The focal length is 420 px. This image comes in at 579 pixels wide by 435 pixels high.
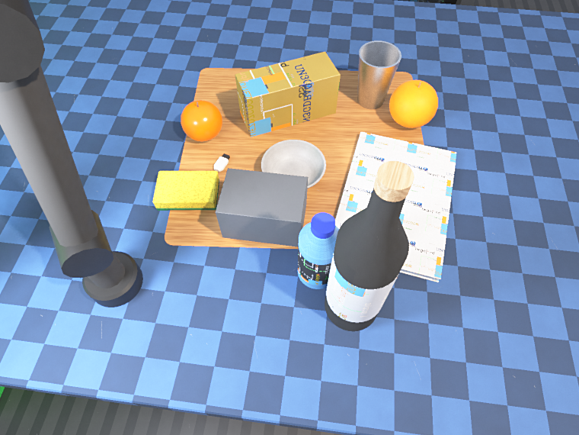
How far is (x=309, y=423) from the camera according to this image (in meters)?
0.520

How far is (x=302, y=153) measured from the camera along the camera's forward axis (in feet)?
2.397

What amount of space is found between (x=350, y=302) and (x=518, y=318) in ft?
0.881

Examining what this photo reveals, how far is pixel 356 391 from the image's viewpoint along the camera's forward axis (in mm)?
539

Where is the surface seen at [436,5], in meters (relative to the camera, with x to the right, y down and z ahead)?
(0.339, -0.489, 0.981)

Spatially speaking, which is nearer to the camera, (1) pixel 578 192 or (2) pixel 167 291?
(2) pixel 167 291

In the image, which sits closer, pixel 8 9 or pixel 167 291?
pixel 8 9

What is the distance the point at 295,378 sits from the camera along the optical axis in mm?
548

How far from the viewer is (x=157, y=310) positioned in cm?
59.7

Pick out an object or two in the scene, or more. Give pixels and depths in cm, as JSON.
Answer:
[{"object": "cup", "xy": [376, 76], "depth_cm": 72.9}, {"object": "sponge", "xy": [187, 191], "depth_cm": 67.5}, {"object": "box", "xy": [288, 93], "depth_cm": 71.4}]

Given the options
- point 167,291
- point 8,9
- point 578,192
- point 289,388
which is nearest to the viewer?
point 8,9

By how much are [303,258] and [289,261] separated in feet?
0.288

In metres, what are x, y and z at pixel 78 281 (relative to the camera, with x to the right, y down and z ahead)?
(-0.309, 0.093, 0.621)

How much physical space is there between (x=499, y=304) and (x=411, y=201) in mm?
197

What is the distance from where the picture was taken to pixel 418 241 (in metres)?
0.640

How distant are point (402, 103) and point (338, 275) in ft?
1.288

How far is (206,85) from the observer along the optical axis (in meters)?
0.840

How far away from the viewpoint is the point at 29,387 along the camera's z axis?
1.787ft
